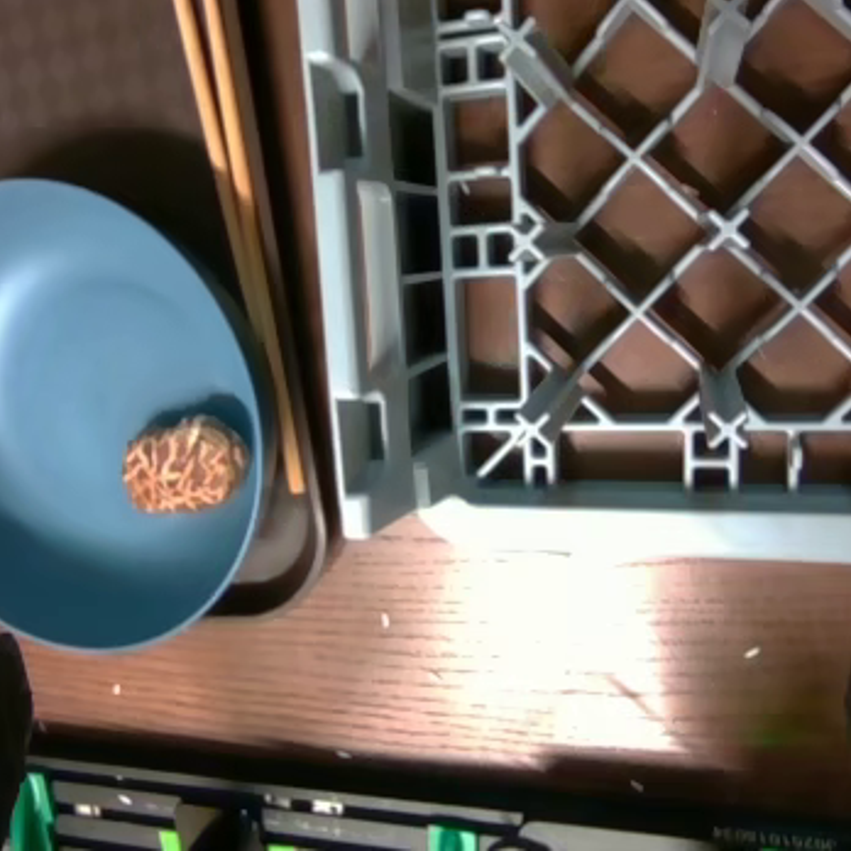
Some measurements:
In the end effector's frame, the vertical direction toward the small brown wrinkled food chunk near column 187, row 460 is down.
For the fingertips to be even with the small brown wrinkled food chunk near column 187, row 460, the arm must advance 22.7 centimetres.
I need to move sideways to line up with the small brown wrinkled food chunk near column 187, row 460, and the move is 11.1 centimetres left.
